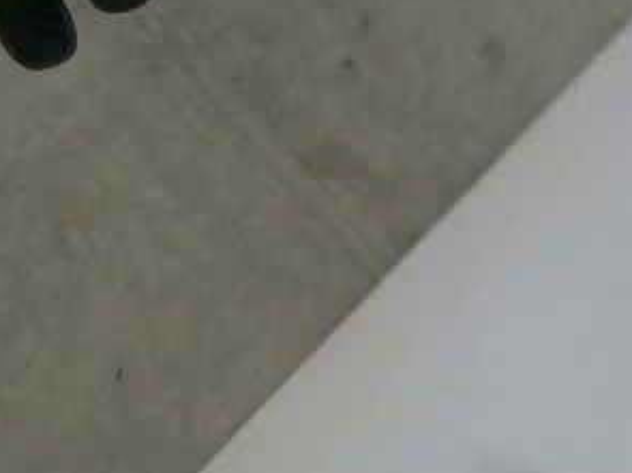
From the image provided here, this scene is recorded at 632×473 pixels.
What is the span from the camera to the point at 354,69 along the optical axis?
71.1 cm

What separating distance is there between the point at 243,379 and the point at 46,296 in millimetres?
165

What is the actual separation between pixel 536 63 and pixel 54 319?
0.471 metres

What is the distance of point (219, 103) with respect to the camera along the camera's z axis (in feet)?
2.222

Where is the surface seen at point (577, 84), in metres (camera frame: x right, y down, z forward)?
(0.238, -0.138, 0.753)

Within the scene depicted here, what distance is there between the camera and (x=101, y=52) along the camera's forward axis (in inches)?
25.65

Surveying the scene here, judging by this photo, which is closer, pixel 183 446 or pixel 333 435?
pixel 333 435

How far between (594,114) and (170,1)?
0.343m

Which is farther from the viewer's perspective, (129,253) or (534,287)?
(129,253)

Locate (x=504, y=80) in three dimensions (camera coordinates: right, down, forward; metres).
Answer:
(0.170, -0.141, 0.753)

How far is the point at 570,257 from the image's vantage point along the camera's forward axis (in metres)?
0.481

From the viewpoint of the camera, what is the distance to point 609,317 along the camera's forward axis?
15.71 inches

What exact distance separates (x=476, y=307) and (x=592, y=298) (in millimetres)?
109

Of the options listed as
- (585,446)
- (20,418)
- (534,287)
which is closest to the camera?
(585,446)

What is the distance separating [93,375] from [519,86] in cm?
44.3

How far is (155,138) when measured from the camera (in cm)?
66.3

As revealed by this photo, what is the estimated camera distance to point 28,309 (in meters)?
0.636

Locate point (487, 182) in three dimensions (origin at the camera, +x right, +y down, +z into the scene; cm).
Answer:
(14.7, -4.6, 71.2)

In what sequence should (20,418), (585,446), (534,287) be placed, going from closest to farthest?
(585,446) < (534,287) < (20,418)

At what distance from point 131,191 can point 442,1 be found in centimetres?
31.4

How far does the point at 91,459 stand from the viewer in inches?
25.55

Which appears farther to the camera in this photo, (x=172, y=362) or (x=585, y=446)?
(x=172, y=362)

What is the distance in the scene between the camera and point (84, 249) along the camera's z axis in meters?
0.648
